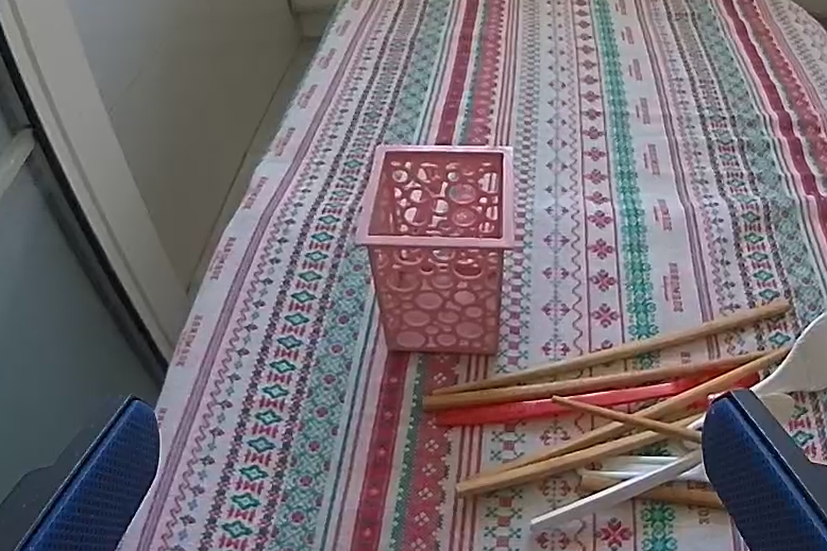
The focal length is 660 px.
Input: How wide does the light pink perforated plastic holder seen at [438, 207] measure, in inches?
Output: about 2.6 in
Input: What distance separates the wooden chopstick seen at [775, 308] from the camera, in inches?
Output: about 15.3 in
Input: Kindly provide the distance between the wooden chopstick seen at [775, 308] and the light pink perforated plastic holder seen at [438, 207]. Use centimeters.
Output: about 23.3 cm
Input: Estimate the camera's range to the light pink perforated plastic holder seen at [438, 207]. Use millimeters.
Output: about 397 mm
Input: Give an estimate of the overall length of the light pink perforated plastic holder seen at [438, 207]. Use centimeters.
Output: about 11.9 cm
